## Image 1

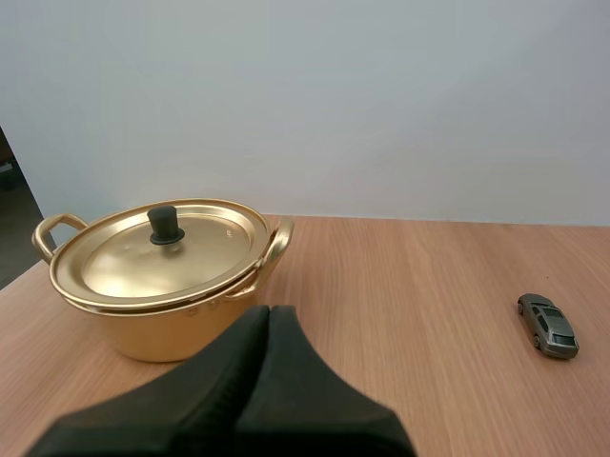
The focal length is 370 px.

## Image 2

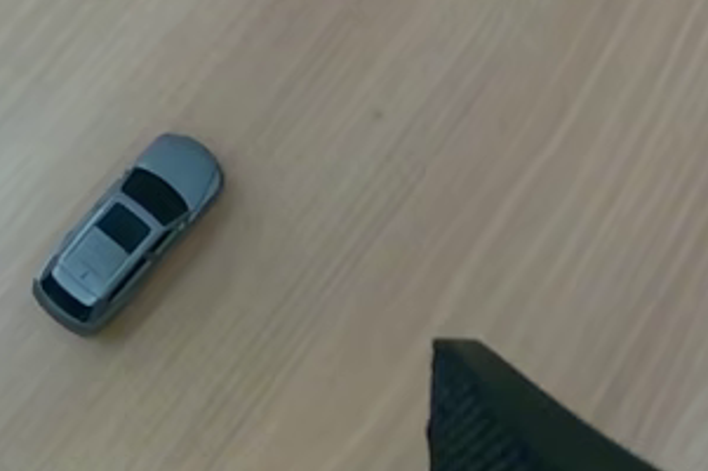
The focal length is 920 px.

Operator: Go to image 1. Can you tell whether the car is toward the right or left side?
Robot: Right
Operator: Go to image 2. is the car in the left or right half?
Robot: Left
